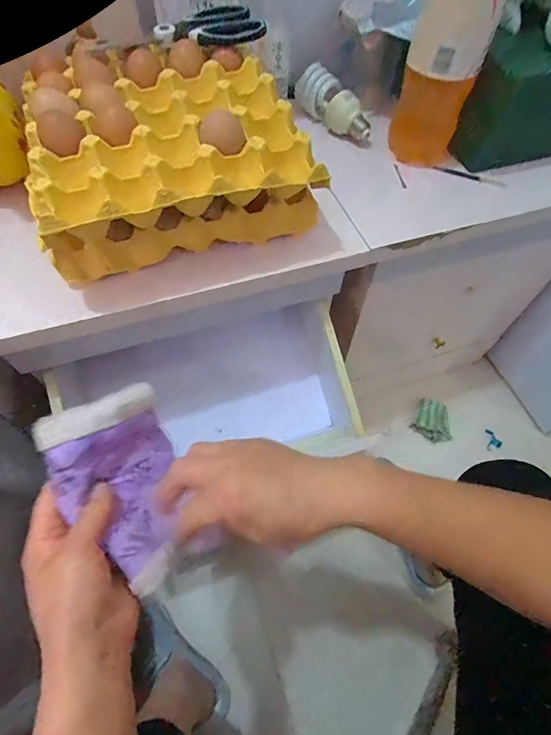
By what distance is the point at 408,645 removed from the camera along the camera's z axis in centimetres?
63.3

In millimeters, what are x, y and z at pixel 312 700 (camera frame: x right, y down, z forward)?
(58, 523, 603)

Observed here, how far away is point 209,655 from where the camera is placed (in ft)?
2.084

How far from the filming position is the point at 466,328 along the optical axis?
805mm

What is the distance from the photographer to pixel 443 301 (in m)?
0.777

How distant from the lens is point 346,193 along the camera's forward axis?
710 millimetres

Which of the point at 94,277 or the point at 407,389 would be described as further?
the point at 407,389

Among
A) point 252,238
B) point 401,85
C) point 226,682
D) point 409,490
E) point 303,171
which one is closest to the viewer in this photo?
point 409,490

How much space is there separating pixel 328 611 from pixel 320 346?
46.2 cm

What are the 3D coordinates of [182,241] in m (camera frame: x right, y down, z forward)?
(-0.105, -0.141, 0.429)

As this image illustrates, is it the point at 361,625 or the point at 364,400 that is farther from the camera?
the point at 364,400

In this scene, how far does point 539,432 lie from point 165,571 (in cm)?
90.3

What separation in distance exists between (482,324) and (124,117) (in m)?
0.727

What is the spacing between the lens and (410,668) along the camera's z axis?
2.031ft

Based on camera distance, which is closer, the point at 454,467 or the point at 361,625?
the point at 361,625

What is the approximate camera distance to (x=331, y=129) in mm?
592

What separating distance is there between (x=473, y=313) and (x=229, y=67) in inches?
24.04

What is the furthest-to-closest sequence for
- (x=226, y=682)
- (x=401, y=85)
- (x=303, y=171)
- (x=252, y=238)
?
1. (x=226, y=682)
2. (x=401, y=85)
3. (x=252, y=238)
4. (x=303, y=171)

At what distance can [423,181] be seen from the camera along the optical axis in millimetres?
582

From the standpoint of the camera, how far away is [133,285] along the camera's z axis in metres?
0.438

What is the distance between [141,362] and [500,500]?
1.472 feet

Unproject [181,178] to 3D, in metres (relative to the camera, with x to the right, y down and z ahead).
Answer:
(-0.089, -0.179, 0.363)

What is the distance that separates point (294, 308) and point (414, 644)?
1.915ft
